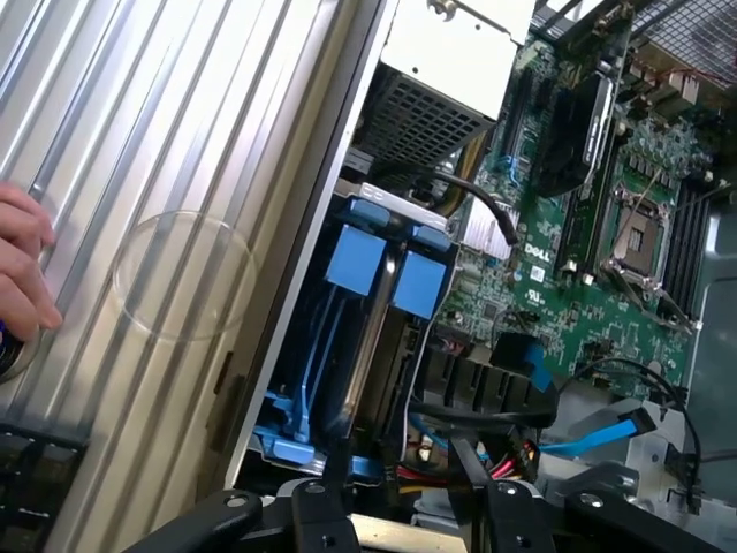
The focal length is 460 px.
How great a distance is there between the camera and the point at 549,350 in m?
0.39

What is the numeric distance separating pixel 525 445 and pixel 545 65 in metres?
0.36

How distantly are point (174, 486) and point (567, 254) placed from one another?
1.167 ft

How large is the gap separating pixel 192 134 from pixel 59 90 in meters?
0.09

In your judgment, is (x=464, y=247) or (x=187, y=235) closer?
(x=187, y=235)

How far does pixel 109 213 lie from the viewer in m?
0.31

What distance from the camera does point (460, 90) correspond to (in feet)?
0.69

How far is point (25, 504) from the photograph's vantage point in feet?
0.85

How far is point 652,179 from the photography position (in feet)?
1.43

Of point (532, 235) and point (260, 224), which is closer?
point (260, 224)

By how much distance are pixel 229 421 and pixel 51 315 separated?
183 millimetres

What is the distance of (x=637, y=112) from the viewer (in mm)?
432

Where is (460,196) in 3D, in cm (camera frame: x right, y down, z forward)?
(5.8, -5.4, 28.4)

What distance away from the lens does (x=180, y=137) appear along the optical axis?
333 mm

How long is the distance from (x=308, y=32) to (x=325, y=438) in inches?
12.68

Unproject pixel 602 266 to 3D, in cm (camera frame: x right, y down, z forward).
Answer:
(21.4, -1.4, 41.0)

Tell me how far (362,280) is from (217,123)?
219 mm

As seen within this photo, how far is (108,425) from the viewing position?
303 mm

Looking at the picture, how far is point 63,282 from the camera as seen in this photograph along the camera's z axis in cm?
30.2

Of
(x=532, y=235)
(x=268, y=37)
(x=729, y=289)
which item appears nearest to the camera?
(x=268, y=37)

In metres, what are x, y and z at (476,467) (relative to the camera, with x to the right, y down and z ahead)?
(0.027, 0.046, 0.113)

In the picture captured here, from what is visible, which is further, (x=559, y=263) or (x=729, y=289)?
(x=729, y=289)

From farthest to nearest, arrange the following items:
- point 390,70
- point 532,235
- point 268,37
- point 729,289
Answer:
point 729,289, point 532,235, point 268,37, point 390,70
